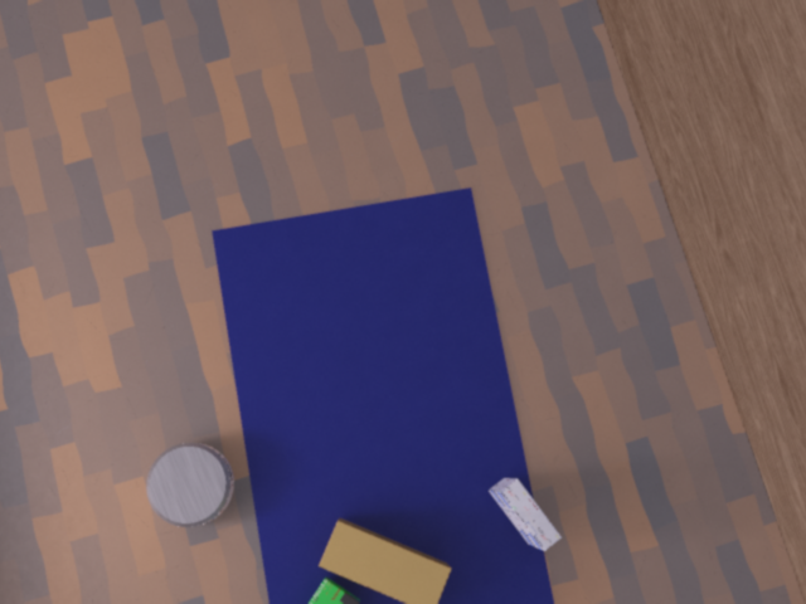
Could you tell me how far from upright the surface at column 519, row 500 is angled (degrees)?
90
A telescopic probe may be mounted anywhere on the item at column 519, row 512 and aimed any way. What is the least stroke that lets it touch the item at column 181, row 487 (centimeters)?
27
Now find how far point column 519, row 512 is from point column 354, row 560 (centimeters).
17
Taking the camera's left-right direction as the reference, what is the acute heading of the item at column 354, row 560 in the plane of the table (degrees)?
23
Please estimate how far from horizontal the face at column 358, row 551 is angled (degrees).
0
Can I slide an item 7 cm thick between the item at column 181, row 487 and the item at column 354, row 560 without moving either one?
yep
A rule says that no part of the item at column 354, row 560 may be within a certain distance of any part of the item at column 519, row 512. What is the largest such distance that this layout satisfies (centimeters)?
8
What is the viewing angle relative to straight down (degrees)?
10
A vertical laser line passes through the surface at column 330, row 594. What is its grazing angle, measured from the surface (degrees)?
89
